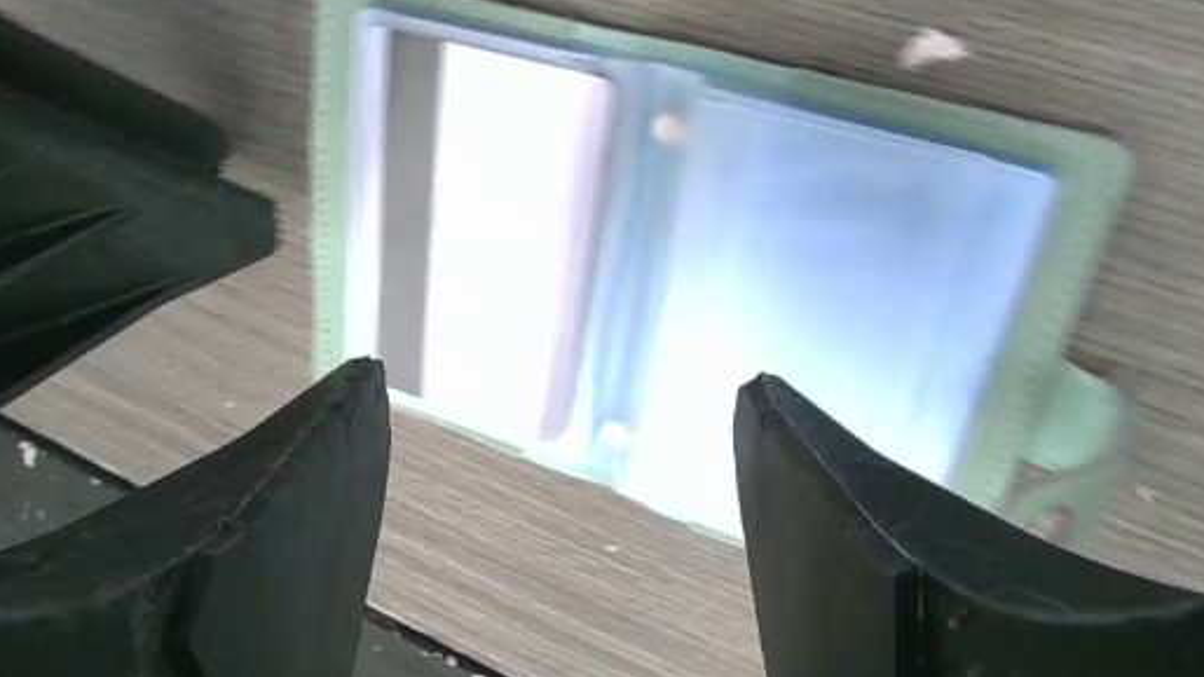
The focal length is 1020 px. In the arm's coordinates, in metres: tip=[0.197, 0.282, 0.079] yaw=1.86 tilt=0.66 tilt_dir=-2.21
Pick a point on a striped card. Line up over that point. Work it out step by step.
Striped card: at (507, 233)
Spot straight below the gripper: (695, 265)
Offset right in the picture ≈ -0.040 m
Offset up in the picture ≈ 0.002 m
Picture right, in the arm's axes = (cos(yaw), sin(yaw)) = (cos(1.86), sin(1.86)) = (-0.285, 0.958)
Picture up, in the arm's axes = (-sin(yaw), cos(yaw)) = (-0.958, -0.285)
Move = offset right × picture right + offset up × picture up = -0.040 × (-0.285, 0.958) + 0.002 × (-0.958, -0.285) = (0.009, -0.039) m
Target = tip + move = (0.197, 0.282) + (0.009, -0.039) = (0.206, 0.243) m
Length of the move = √(0.009² + (-0.039)²) = 0.040 m
Lined up before moving (within 0.02 m)? 0.040 ≥ 0.02, so no
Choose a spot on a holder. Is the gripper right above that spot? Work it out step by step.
Holder: at (338, 183)
Spot straight below the gripper: (695, 265)
Offset right in the picture ≈ -0.083 m
Offset up in the picture ≈ 0.008 m
Picture right, in the arm's axes = (cos(yaw), sin(yaw)) = (cos(1.86), sin(1.86)) = (-0.285, 0.958)
Picture up, in the arm's axes = (-sin(yaw), cos(yaw)) = (-0.958, -0.285)
Move = offset right × picture right + offset up × picture up = -0.083 × (-0.285, 0.958) + 0.008 × (-0.958, -0.285) = (0.016, -0.082) m
Target = tip + move = (0.197, 0.282) + (0.016, -0.082) = (0.213, 0.200) m
Length of the move = √(0.016² + (-0.082)²) = 0.084 m
Lined up (within 0.02 m)? 0.084 ≥ 0.02, so no
